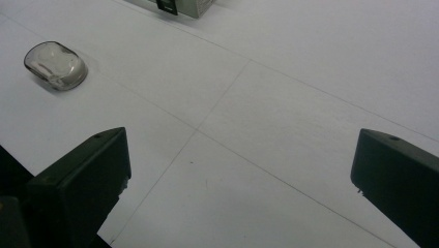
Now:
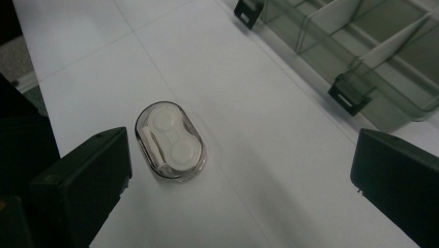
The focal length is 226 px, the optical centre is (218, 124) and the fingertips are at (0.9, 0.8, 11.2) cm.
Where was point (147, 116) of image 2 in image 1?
[33, 54]
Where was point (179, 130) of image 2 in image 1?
[59, 55]
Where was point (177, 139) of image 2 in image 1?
[58, 60]
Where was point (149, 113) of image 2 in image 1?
[33, 53]
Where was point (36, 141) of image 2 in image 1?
out of view
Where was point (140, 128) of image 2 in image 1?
[29, 63]
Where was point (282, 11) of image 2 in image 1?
out of view
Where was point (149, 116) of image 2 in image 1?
[34, 54]
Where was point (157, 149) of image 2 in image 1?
[45, 69]
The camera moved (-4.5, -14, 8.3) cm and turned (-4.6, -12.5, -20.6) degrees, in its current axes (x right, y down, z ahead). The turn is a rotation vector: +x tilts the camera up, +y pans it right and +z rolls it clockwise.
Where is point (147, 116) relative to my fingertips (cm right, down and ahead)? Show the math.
In image 1: (33, 54)
Lens distortion: small
Without the rotation = (33, 54) rotated by (4.6, 12.5, 20.6) degrees = (132, -4)
Parallax in y = -4 - 116 = -120 px
Pixels from centre = -4 - 124 = -128 px
Depth = (focal length * move down - pixels from centre * move ahead) / parallax = (226 * (-14) - (-128) * 8.3) / (-120) = (-3164 - (-1062.4)) / (-120) = -2101.6 / (-120) = 17.5 cm
Right of the camera = (x - centre x) * depth / focal length = (147 - 218) * 17.5 / 226 = -5.5 cm
Down from the camera = (y - centre y) * depth / focal length = (116 - 124) * 17.5 / 226 = -0.6 cm
From the fingertips = (right, down, depth) - fingertips = (-5.5, -0.6, 17.5) - (0.9, 0.8, 11.2) = (-6.4, -1.4, 6.3) cm
Would the fingertips close on that exact spot? no
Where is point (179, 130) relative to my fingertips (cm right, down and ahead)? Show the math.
In image 1: (59, 55)
Lens distortion: small
Without the rotation = (59, 55) rotated by (4.6, 12.5, 20.6) degrees = (152, 3)
Parallax in y = 3 - 130 = -127 px
Pixels from centre = 3 - 124 = -121 px
Depth = (focal length * move down - pixels from centre * move ahead) / parallax = (226 * (-14) - (-121) * 8.3) / (-127) = (-3164 - (-1004.3)) / (-127) = -2159.7 / (-127) = 17.0 cm
Right of the camera = (x - centre x) * depth / focal length = (179 - 218) * 17.0 / 226 = -2.9 cm
Down from the camera = (y - centre y) * depth / focal length = (130 - 124) * 17.0 / 226 = 0.5 cm
From the fingertips = (right, down, depth) - fingertips = (-2.9, 0.5, 17.0) - (0.9, 0.8, 11.2) = (-3.8, -0.3, 5.8) cm
Would the fingertips close on that exact spot? no
